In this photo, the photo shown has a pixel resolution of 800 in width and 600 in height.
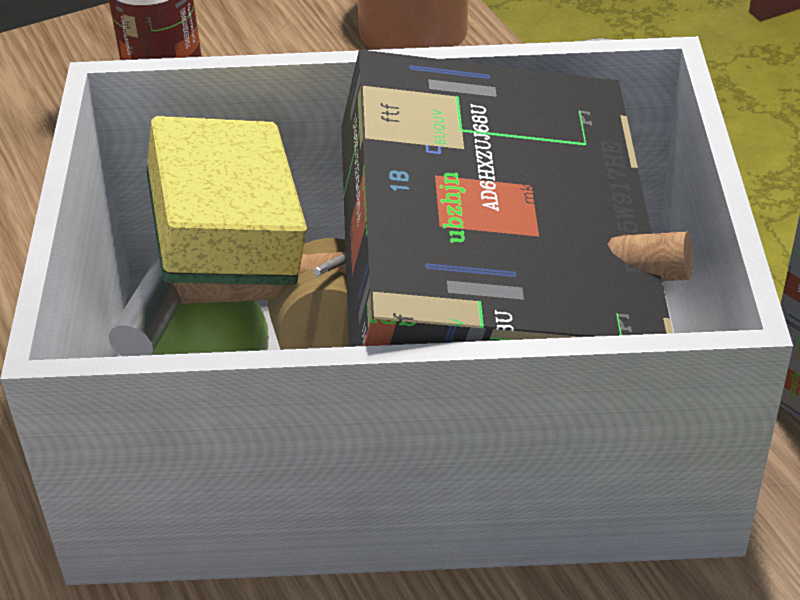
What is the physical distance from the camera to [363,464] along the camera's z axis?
0.76 metres

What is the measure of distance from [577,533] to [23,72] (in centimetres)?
62.6

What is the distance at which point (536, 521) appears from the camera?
800mm

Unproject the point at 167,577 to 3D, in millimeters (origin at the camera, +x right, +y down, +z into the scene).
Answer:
(-130, 155, 825)

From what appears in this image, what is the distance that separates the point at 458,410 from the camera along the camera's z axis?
73.4cm

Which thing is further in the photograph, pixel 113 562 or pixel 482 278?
pixel 113 562

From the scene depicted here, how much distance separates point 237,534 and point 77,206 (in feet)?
0.69

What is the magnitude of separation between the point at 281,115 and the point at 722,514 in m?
0.36

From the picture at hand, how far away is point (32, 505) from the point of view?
0.87m

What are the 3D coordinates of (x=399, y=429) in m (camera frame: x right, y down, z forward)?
(0.000, 0.065, 0.743)

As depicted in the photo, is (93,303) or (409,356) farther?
(93,303)

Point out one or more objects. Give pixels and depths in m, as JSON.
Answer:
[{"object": "sponge", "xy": [223, 202], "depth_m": 0.802}]

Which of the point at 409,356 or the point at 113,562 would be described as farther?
the point at 113,562

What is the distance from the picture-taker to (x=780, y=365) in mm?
719

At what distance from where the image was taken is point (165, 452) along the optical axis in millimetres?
750

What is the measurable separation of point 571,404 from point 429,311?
0.284 feet

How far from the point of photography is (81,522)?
2.585 feet

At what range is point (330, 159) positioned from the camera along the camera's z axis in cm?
93.8
